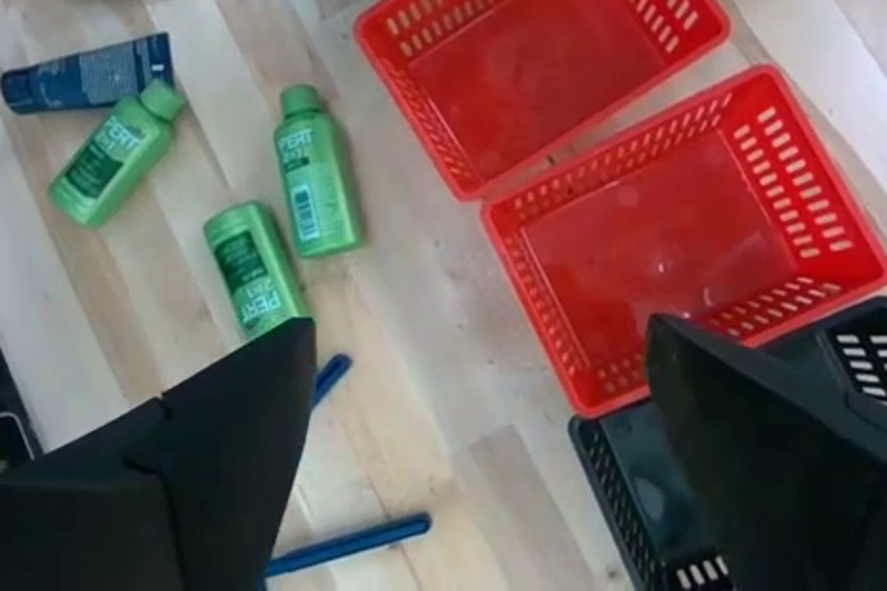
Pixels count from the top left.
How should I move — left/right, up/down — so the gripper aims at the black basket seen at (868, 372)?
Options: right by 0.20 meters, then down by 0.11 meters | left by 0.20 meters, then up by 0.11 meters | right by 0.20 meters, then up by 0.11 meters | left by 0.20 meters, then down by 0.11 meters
right by 0.20 meters, then down by 0.11 meters
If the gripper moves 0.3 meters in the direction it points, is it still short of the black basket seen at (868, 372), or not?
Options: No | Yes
No
